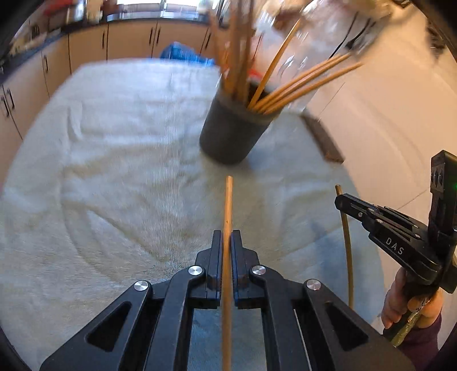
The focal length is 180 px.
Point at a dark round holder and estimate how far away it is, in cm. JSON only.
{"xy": [232, 129], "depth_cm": 18.7}
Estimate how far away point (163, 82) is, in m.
0.30
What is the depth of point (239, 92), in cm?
15.2
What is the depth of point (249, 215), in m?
0.21
